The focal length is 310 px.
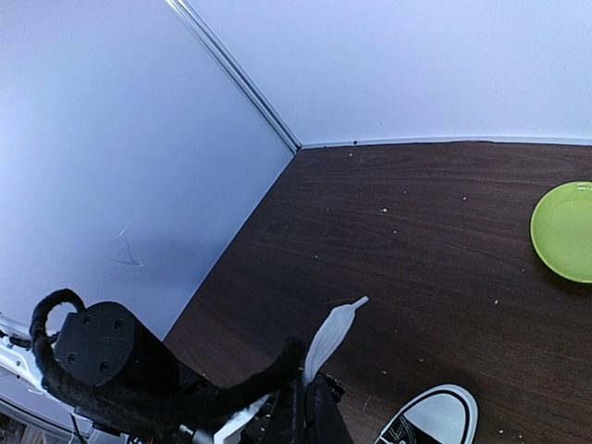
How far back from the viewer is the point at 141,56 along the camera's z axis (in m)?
0.590

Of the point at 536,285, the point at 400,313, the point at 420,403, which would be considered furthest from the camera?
the point at 400,313

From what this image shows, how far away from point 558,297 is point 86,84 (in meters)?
0.875

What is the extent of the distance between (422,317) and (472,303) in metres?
0.066

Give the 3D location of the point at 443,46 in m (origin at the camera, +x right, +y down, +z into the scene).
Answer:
(0.225, -0.273, 0.408)

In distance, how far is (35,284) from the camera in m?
0.484

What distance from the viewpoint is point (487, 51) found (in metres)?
0.365

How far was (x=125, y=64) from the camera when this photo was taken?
1.860ft

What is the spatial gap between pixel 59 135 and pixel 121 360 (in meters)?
0.595

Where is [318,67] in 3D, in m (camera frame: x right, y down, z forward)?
(0.038, -0.319, 0.606)

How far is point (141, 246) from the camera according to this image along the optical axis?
2.129ft

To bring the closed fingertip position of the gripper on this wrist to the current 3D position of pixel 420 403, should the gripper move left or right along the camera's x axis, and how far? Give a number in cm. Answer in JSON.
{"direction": "right", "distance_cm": 11.9}

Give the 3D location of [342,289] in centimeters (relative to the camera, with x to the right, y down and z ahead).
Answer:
(6.3, 10.5, 46.4)

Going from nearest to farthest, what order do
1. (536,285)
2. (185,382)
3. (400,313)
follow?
(185,382) → (536,285) → (400,313)

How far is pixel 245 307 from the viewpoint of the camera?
1.842ft

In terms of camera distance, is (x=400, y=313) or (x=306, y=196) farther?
(x=306, y=196)

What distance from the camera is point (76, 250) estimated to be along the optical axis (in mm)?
548

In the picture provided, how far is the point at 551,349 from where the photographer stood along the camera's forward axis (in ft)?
0.782

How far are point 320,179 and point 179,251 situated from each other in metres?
0.371

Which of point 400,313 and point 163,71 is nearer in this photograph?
point 400,313

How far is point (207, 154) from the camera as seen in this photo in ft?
2.420

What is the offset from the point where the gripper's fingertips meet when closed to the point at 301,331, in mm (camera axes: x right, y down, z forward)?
(-1, 114, 364)

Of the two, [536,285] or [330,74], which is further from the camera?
[330,74]

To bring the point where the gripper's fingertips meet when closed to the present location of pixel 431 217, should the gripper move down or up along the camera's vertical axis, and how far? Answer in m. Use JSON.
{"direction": "up", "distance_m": 0.058}

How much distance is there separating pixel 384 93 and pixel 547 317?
1.576 ft

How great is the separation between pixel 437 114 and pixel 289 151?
18.59 inches

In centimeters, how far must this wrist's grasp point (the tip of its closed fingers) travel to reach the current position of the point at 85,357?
13.2
